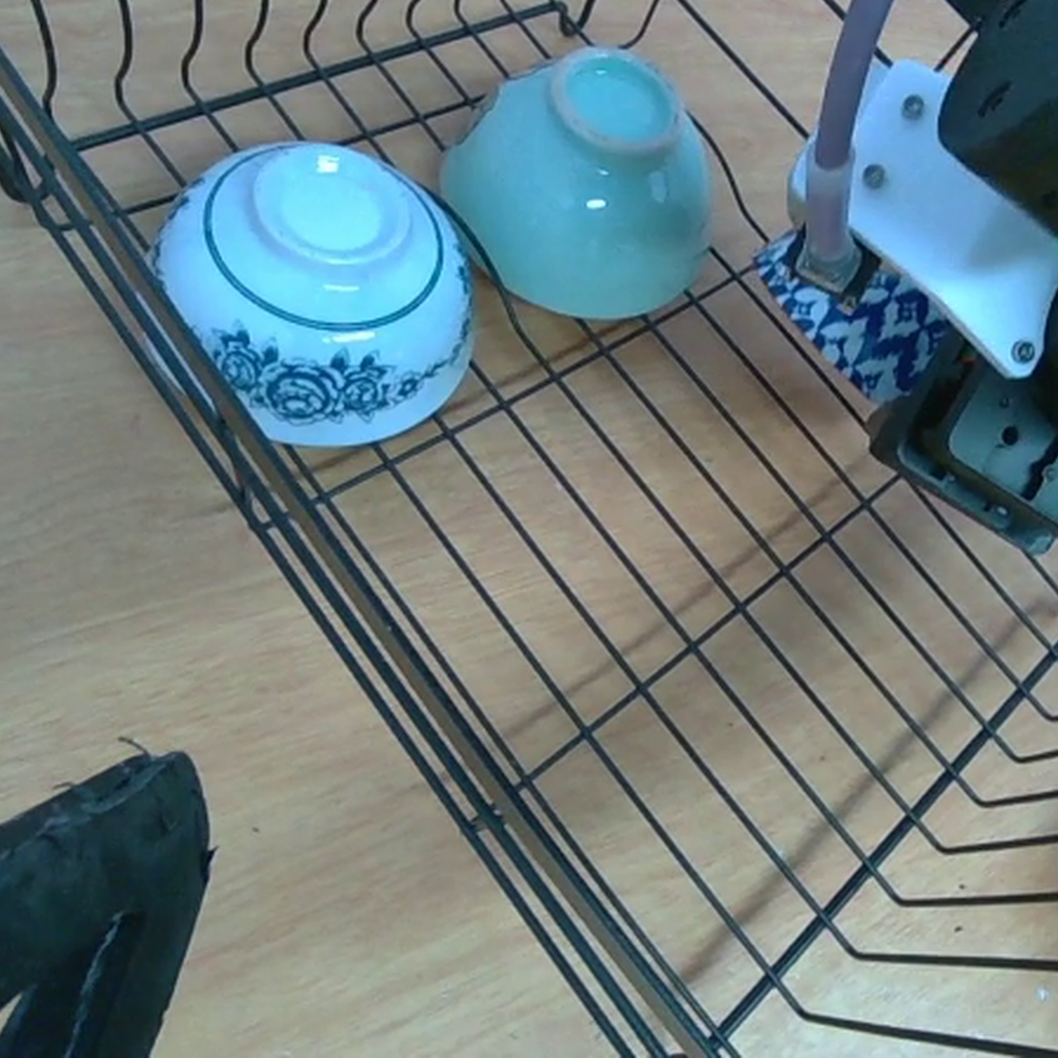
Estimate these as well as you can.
Q: Can you estimate how wide the mint bowl at (580, 187) actually is (millimeters)?
A: 97mm
